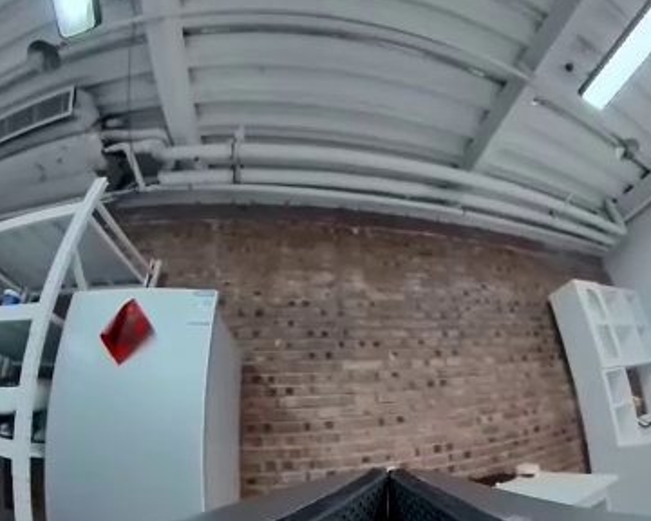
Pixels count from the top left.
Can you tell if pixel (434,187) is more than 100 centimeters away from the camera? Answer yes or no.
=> Yes.
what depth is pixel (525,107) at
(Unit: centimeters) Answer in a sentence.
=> In this image, the depth of pixel (525,107) is roughly 137.7 centimeters.
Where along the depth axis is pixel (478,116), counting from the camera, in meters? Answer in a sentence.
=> In camera coordinates, pixel (478,116) has a depth of 1.654 meters.
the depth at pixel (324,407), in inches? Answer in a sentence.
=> From the lens, pixel (324,407) is about 46.5 inches away.
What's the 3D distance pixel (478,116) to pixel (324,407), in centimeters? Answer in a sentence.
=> Pixel (478,116) and pixel (324,407) sit about 203.6 centimeters from each other.
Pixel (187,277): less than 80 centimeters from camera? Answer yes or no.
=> No.
